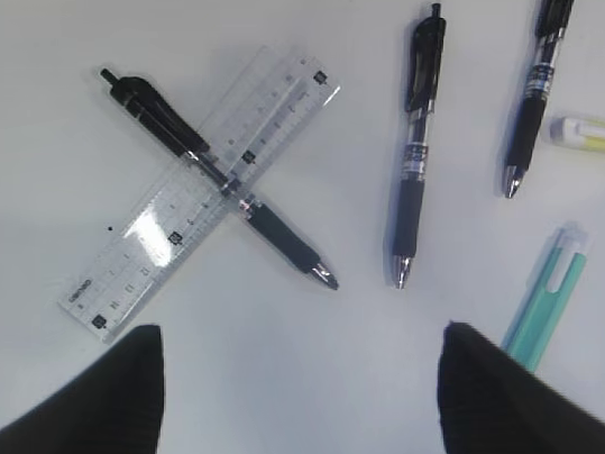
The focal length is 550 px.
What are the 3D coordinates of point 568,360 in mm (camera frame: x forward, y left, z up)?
(296, -139, -70)

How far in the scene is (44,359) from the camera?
0.243 metres

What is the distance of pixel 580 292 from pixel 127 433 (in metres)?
0.270

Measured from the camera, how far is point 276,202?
0.268m

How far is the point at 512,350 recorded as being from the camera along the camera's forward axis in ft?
0.938

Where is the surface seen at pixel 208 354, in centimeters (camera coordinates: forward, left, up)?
(25.7, 4.4, -5.9)

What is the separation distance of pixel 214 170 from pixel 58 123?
73 mm

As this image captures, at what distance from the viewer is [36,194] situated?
24.5 centimetres

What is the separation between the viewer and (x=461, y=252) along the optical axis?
0.287 m

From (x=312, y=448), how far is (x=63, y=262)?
0.473 feet

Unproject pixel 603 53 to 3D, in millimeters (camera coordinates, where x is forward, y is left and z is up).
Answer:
(311, -167, 97)

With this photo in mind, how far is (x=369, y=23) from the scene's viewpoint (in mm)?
283

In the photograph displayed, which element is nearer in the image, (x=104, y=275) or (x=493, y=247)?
(x=104, y=275)

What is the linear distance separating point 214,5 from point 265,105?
5.4cm

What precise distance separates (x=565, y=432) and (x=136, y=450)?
7.1 centimetres

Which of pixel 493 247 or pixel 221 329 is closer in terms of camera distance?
pixel 221 329

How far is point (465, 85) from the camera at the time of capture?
293 mm

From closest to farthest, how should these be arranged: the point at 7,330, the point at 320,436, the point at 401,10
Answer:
1. the point at 7,330
2. the point at 320,436
3. the point at 401,10

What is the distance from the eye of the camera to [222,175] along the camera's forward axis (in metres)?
0.256

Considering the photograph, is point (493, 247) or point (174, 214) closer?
point (174, 214)

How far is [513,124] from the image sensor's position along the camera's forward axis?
298 mm

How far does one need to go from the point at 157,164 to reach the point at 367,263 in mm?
112

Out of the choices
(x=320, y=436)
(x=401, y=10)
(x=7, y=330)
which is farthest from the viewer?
(x=401, y=10)
